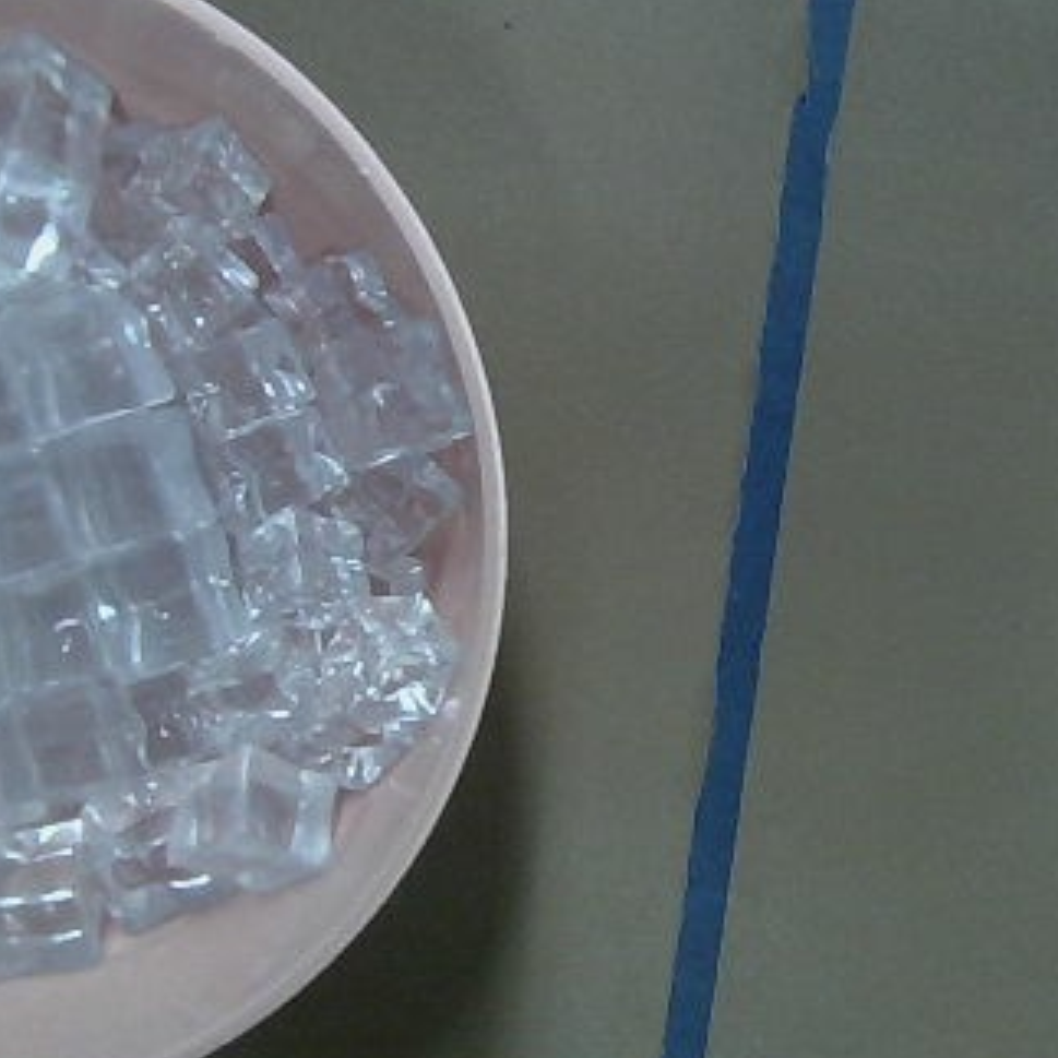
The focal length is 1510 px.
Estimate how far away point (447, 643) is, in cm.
29.4
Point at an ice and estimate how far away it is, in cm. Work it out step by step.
Position in the image: (34, 899)
Edge pixels: (16, 834), (50, 971)
Apparent span = √((50 - 16)² + (971 - 834)²) = 141 px
Actual span ≈ 2.8 cm
Distance from the camera = focal length × actual span / apparent span = 1510 × 2.8 / 141 = 30.0 cm
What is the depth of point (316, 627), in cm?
30.0
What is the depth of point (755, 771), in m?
0.347
